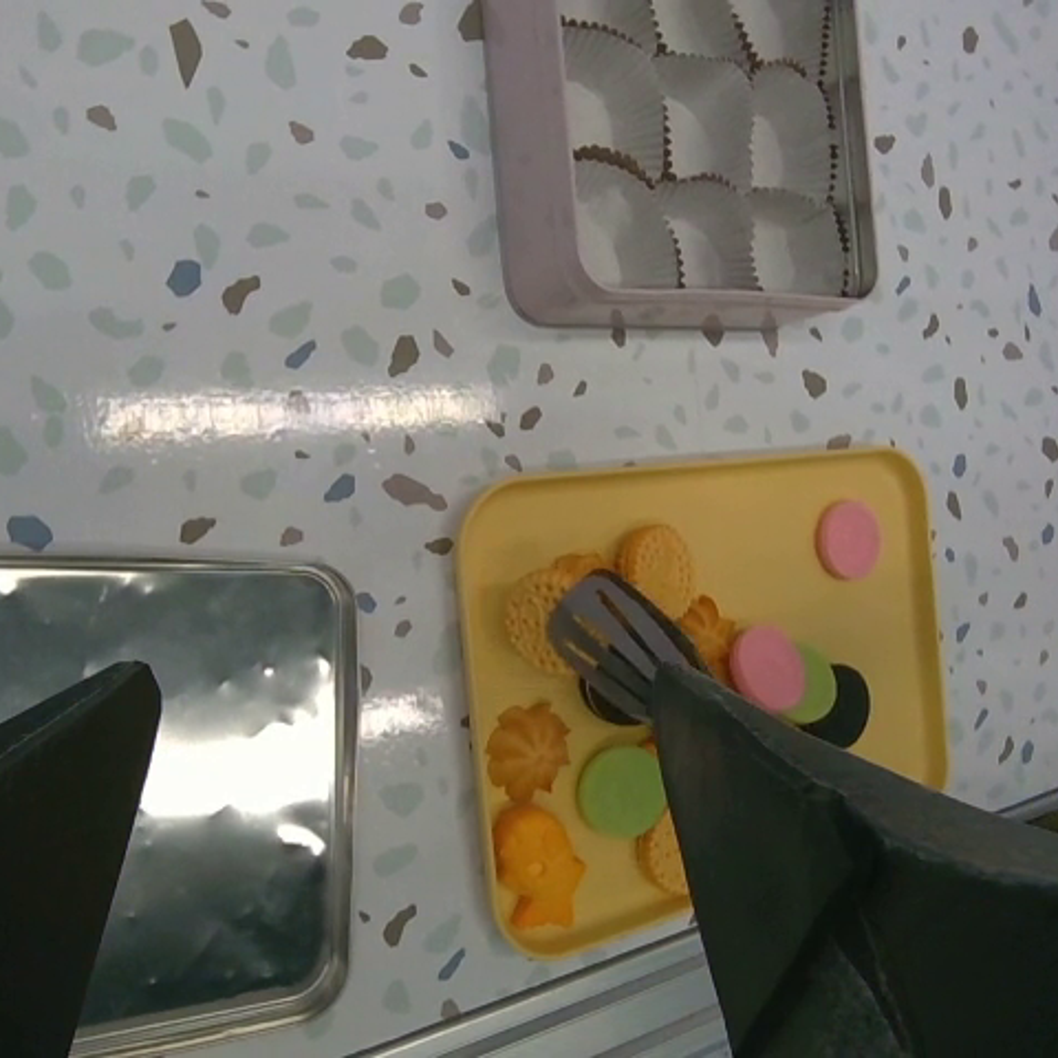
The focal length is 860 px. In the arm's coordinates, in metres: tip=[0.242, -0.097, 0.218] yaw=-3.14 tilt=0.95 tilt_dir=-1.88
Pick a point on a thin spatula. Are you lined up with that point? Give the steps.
Thin spatula: at (616, 627)
Spot straight below the gripper: (208, 618)
Offset right in the picture ~ 0.170 m
Offset up in the picture ~ -0.005 m
Picture right, in the arm's axes = (cos(yaw), sin(yaw)) = (cos(-3.14), sin(-3.14)) = (-1.000, -0.002)
Picture up, in the arm's axes = (-sin(yaw), cos(yaw)) = (0.002, -1.000)
Move = offset right * picture right + offset up * picture up = 0.170 * (-1.000, -0.002) + (-0.005) * (0.002, -1.000) = (-0.170, 0.005) m
New position = tip + move = (0.242, -0.097) + (-0.170, 0.005) = (0.072, -0.092) m
Distance to move = sqrt((-0.170)**2 + 0.005**2) = 0.170 m
Lined up (within 0.02 m)? 0.170 >= 0.02, so no
